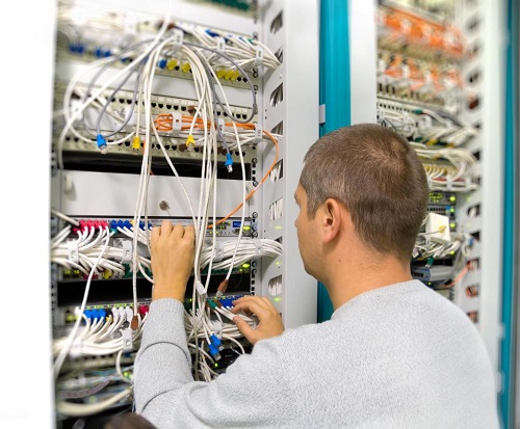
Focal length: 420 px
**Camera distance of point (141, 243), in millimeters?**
1009 mm

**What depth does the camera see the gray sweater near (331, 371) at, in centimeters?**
69 cm

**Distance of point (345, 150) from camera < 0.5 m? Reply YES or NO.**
NO

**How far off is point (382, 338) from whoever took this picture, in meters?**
0.72 m

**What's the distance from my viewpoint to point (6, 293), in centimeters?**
77 cm

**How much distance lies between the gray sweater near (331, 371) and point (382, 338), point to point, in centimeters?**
11 cm

